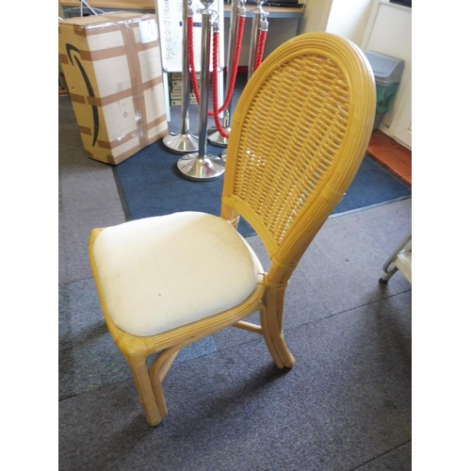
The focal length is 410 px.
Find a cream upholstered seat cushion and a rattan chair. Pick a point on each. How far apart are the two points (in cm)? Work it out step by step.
Cream upholstered seat cushion: pixel (172, 270), depth ≈ 101.8 cm
Rattan chair: pixel (262, 188), depth ≈ 107.3 cm
Gap across the image ≈ 30.8 cm
Depth gap = 107.3 - 101.8 = 5.5 cm
Straight-line distance = sqrt(gap across the image^2 + depth gap^2) = sqrt(30.8^2 + 5.5^2) = 31.3 cm
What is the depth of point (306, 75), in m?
0.94
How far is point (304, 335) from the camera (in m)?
1.40
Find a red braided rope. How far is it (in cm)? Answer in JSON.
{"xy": [216, 88], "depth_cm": 191.6}
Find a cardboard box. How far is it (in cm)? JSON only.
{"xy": [115, 81], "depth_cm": 181.1}
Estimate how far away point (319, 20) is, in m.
2.43
